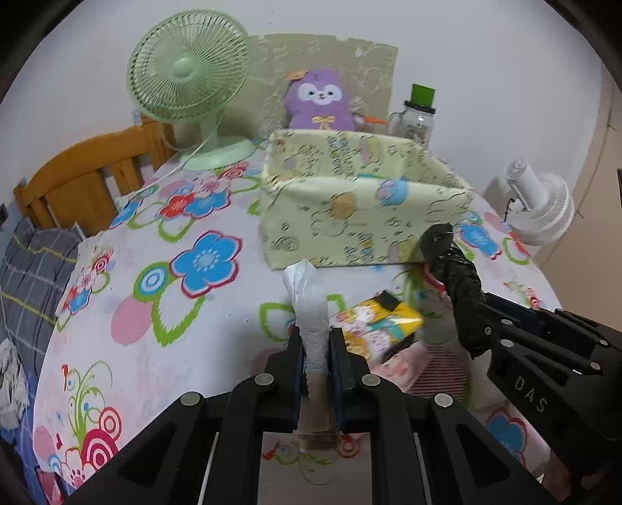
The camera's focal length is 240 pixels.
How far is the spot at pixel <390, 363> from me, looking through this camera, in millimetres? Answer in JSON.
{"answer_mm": 165}
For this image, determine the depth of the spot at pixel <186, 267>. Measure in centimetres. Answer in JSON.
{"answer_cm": 23.7}
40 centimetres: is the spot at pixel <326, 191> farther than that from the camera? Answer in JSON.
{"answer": false}
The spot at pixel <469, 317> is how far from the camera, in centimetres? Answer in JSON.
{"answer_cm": 13.3}
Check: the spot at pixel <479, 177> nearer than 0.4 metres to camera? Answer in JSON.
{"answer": false}
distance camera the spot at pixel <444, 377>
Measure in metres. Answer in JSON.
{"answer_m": 0.166}
